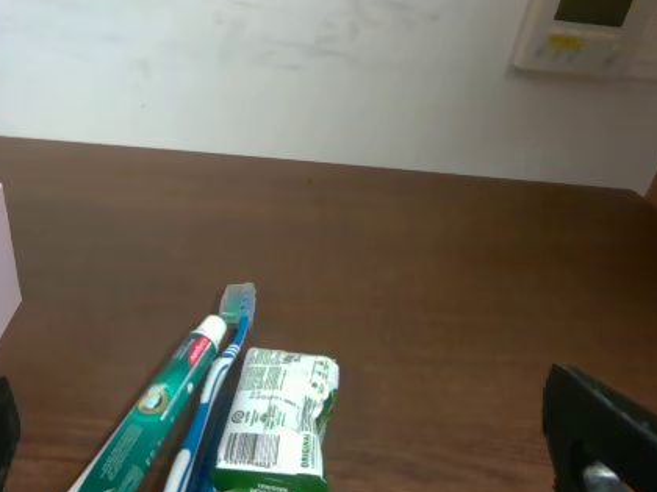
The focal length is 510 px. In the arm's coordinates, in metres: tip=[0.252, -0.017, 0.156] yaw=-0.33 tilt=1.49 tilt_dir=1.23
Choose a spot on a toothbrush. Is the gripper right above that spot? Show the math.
Toothbrush: pixel (238, 302)
Where the gripper would land: below the picture
Gap right in the picture ≈ 0.001 m
Gap up in the picture ≈ 0.219 m
Picture right, in the arm's axes = (cos(yaw), sin(yaw)) = (cos(-0.33), sin(-0.33)) = (0.946, -0.324)
Picture up, in the arm's axes = (-sin(yaw), cos(yaw)) = (0.324, 0.946)
Move = gap right × picture right + gap up × picture up = 0.001 × (0.946, -0.324) + 0.219 × (0.324, 0.946) = (0.072, 0.207) m
New position = tip + move = (0.252, -0.017) + (0.072, 0.207) = (0.324, 0.190) m
Length of the move = √(0.072² + 0.207²) = 0.219 m
Lined up (within 0.02 m)? 0.219 ≥ 0.02, so no
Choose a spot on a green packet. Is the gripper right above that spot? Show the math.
Green packet: pixel (269, 458)
Where the gripper would land: below the picture
Gap right in the picture ≈ 0.020 m
Gap up in the picture ≈ 0.085 m
Picture right, in the arm's axes = (cos(yaw), sin(yaw)) = (cos(-0.33), sin(-0.33)) = (0.946, -0.324)
Picture up, in the arm's axes = (-sin(yaw), cos(yaw)) = (0.324, 0.946)
Move = gap right × picture right + gap up × picture up = 0.020 × (0.946, -0.324) + 0.085 × (0.324, 0.946) = (0.046, 0.074) m
New position = tip + move = (0.252, -0.017) + (0.046, 0.074) = (0.298, 0.057) m
Length of the move = √(0.046² + 0.074²) = 0.087 m
Lined up (within 0.02 m)? 0.087 ≥ 0.02, so no
